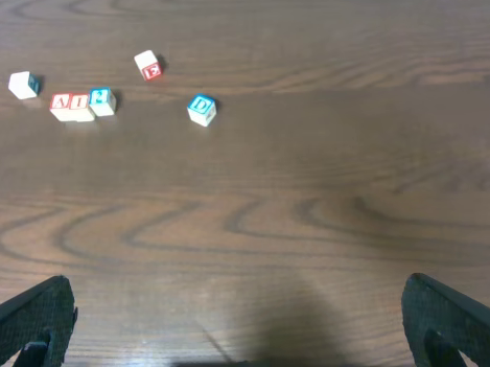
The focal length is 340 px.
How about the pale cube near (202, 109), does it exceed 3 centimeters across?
yes

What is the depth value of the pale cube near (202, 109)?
The camera is 48.9 centimeters from the pale cube near (202, 109).

